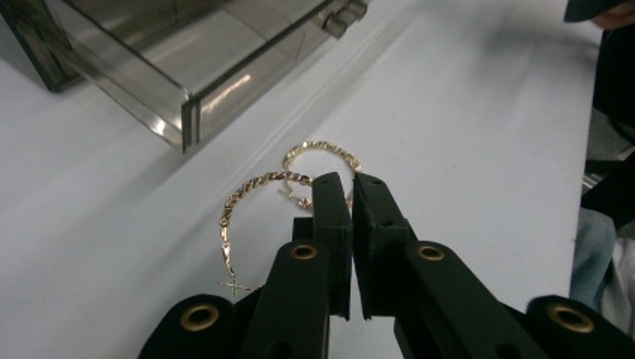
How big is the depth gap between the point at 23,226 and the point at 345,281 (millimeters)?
52

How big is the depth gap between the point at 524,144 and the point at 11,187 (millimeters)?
94

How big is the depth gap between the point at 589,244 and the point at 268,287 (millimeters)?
228

